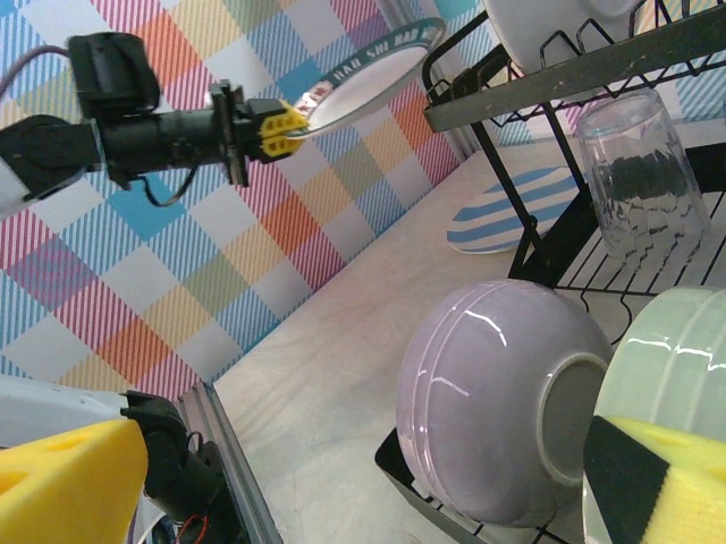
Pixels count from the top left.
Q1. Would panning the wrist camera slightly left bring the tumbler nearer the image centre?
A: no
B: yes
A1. A

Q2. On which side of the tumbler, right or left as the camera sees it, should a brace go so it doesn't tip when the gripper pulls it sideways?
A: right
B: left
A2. B

